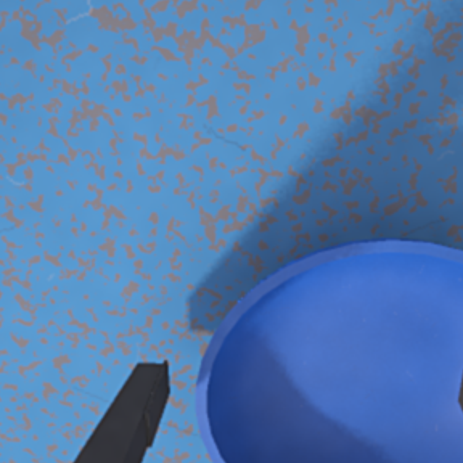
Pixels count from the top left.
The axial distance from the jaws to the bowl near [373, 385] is 1 centimetre.
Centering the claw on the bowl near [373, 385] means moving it 2 centimetres right and 1 centimetre down.
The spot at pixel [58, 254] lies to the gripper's left.
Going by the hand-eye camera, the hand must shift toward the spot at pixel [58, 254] up.
